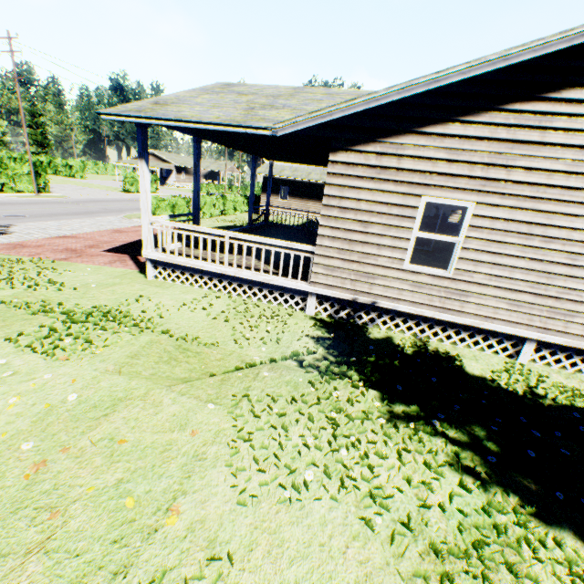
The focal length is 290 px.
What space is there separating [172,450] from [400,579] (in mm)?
2186

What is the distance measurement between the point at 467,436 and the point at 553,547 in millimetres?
1135

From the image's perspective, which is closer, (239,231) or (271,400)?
(271,400)

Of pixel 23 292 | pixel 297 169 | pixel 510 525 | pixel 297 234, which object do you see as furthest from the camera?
pixel 297 169

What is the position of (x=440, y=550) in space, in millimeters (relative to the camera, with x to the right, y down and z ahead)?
(1152, 2011, 2270)

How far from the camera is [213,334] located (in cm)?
620

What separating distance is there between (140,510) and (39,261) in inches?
436

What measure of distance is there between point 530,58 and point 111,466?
315 inches

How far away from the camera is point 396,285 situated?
22.6ft

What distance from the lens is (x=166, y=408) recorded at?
11.2 ft

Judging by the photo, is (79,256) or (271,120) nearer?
(271,120)

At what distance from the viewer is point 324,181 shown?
95.6 ft

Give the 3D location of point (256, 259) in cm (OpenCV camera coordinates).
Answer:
(-116, -107, 960)

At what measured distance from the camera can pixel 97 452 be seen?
9.29 ft

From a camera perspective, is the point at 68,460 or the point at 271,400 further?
the point at 271,400

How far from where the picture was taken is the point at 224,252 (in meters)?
9.98

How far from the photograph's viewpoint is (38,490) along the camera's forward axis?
8.09 feet

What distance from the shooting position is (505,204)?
5832 mm

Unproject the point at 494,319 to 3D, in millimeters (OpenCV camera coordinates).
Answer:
(4532, 624, 6547)

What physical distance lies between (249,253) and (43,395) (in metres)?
7.42

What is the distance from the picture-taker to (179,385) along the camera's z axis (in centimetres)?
381

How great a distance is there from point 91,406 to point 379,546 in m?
3.29

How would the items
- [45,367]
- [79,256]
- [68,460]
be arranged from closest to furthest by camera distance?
[68,460] → [45,367] → [79,256]
